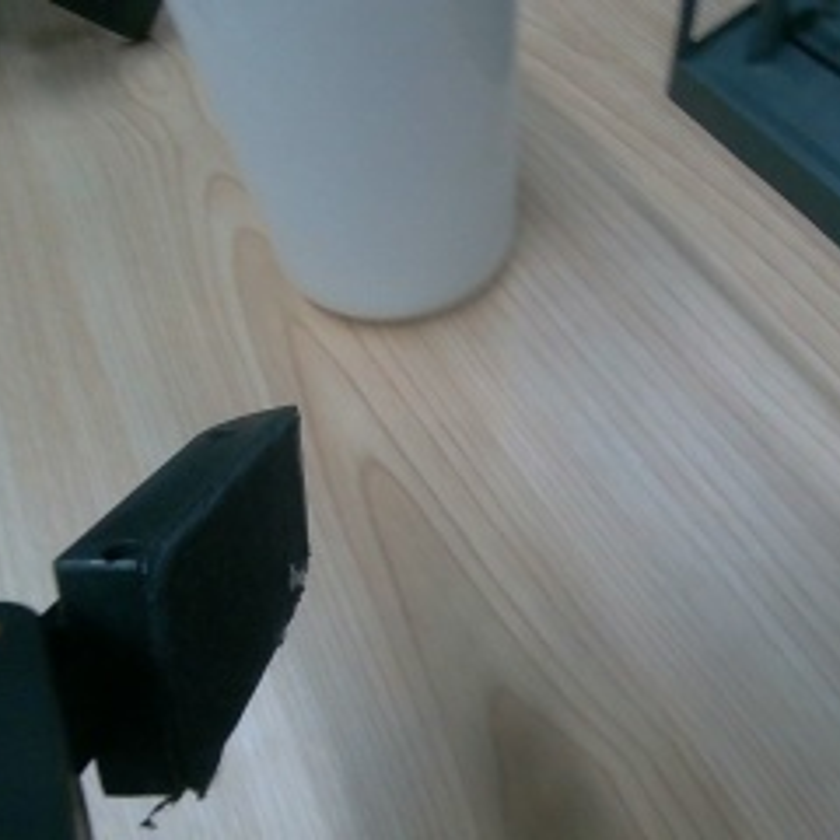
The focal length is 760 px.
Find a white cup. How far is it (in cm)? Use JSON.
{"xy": [362, 85], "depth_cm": 14.1}
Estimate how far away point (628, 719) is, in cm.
14.1
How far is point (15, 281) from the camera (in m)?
0.210
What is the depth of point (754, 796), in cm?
13.4
